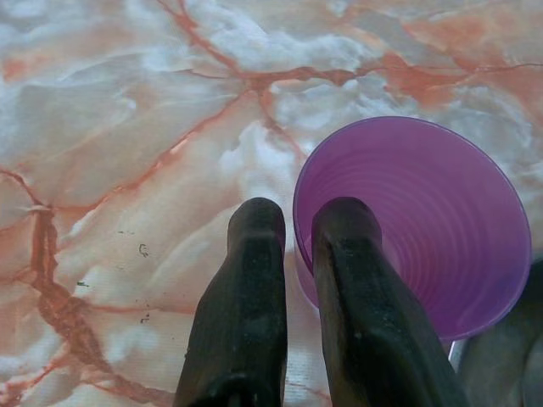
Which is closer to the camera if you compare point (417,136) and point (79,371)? point (417,136)
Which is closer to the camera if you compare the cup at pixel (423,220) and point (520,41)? the cup at pixel (423,220)
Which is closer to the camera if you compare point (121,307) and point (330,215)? point (330,215)
